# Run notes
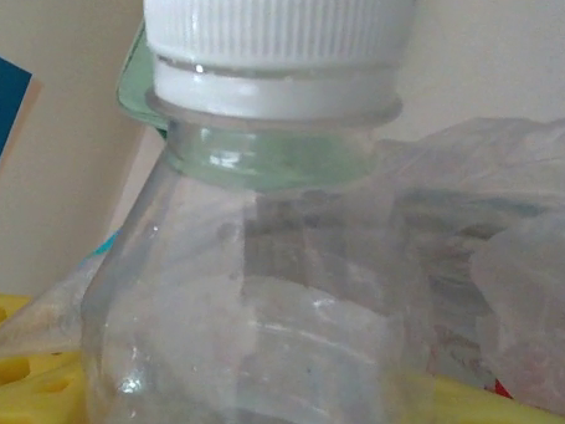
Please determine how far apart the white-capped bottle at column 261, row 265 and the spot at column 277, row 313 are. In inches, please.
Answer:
About 0.3in.
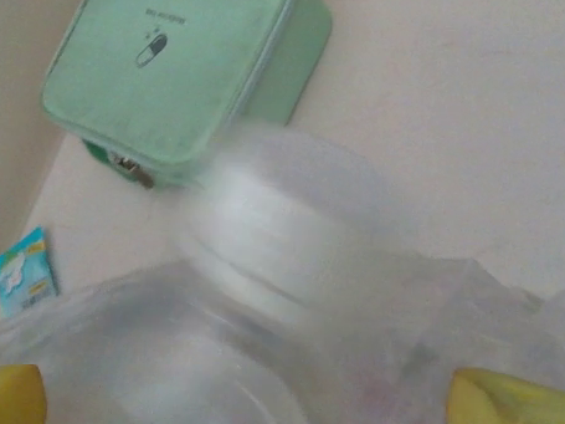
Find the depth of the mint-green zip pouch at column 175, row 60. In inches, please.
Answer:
About 17.3in.
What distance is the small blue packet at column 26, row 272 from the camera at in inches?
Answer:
About 21.7in.
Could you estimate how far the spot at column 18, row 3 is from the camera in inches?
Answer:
About 22.5in.
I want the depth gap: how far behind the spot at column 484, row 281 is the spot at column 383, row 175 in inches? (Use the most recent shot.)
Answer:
About 2.2in.
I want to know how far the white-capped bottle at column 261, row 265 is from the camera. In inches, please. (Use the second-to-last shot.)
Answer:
About 2.9in.
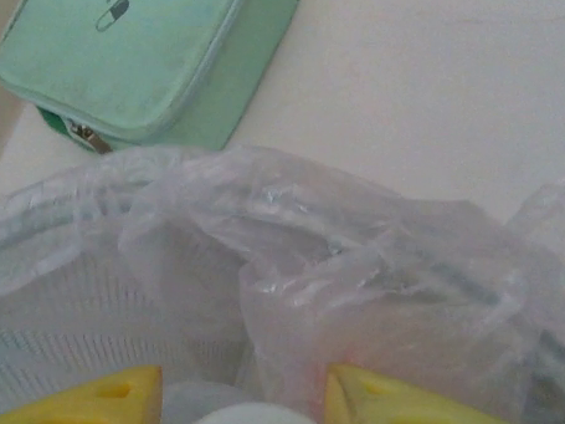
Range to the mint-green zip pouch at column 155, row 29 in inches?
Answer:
About 15.9in.
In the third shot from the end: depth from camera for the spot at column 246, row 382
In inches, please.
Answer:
About 2.6in.
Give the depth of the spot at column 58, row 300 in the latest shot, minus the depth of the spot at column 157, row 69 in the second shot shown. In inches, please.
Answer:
-12.4in.
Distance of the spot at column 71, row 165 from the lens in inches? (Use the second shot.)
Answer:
About 23.0in.
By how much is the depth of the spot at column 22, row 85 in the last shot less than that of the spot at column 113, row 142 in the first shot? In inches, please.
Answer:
8.1in.
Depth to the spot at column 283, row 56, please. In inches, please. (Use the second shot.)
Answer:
About 16.6in.
